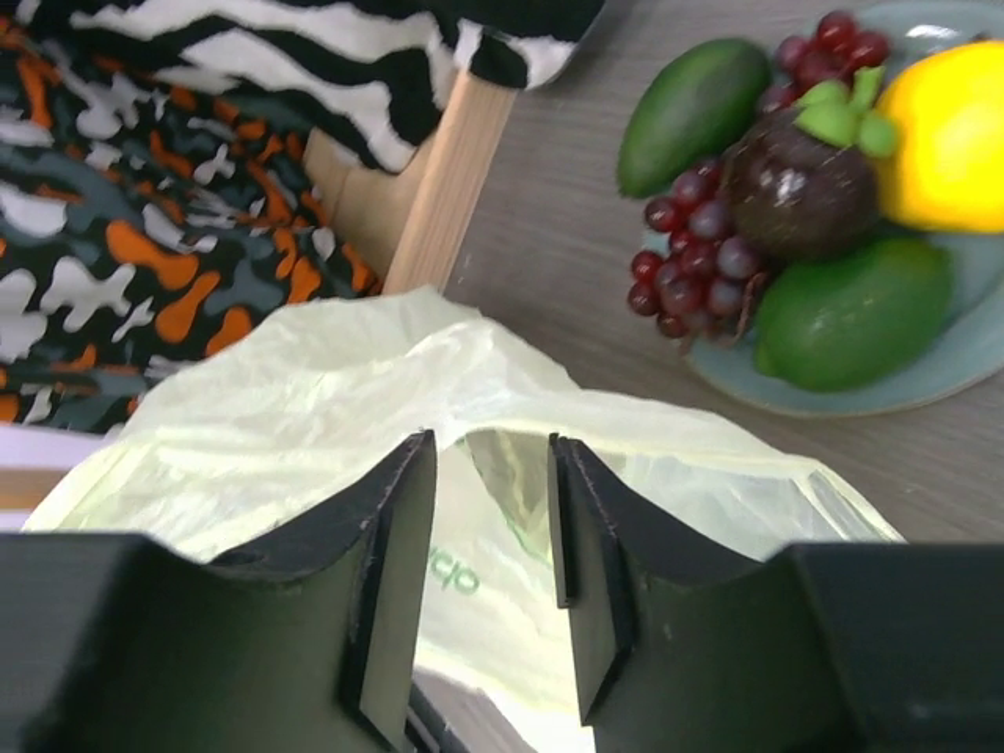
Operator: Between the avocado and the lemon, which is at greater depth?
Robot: the avocado
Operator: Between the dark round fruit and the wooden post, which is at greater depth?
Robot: the wooden post
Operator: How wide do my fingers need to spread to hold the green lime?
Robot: 5.6 cm
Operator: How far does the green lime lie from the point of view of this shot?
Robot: 25.9 cm
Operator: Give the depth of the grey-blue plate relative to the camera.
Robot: 27.1 cm
